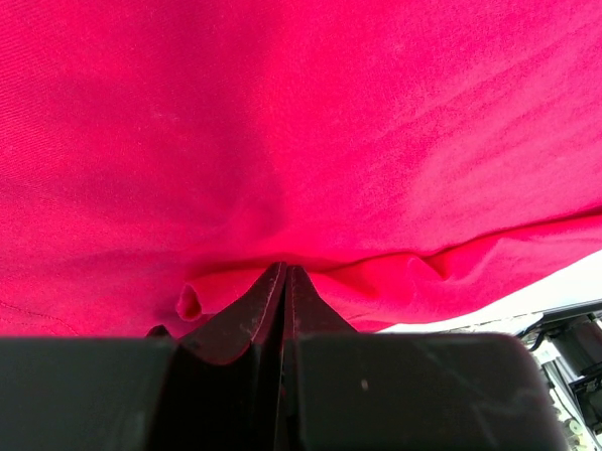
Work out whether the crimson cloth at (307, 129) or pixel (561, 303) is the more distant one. Pixel (561, 303).
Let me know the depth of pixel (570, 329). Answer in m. 0.509 m.
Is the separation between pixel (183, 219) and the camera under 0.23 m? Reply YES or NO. YES.
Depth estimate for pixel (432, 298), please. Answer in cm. 24.2 cm.
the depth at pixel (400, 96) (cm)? 13.1 cm.
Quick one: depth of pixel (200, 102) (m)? 0.111 m.
